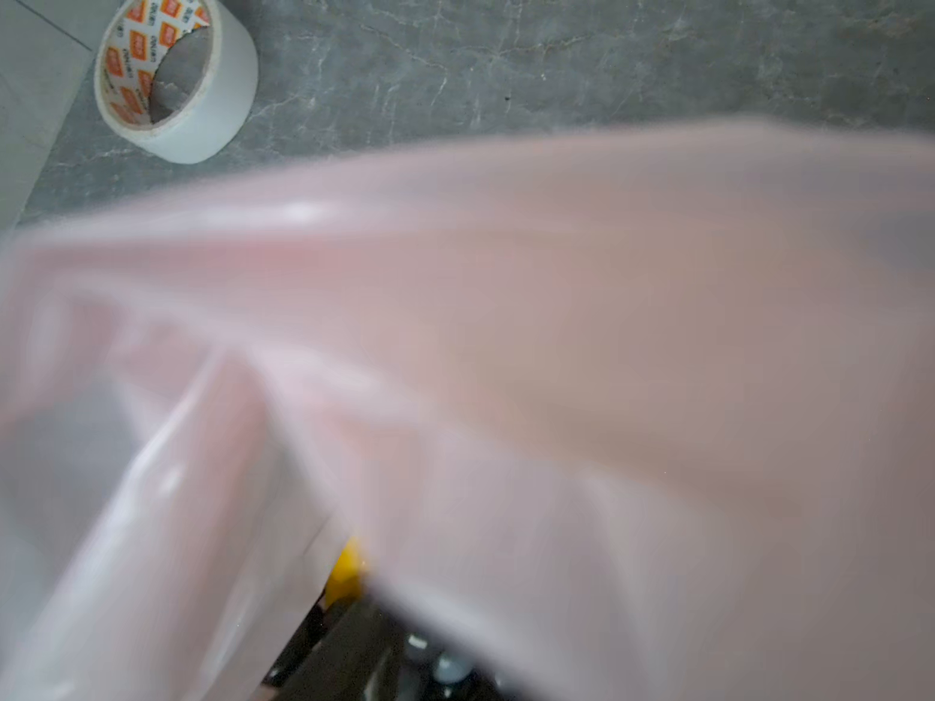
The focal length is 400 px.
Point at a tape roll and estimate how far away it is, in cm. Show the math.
Location: (187, 138)
Edges: (94, 81), (256, 81)
Size in the image = 256 - 94 = 162 px
Physical size ≈ 9.4 cm
Depth = focal length · physical size / size in the image = 400 · 9.4 / 162 = 23.2 cm
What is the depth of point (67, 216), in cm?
26.4
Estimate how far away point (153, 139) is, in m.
0.225
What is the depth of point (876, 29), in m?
0.171
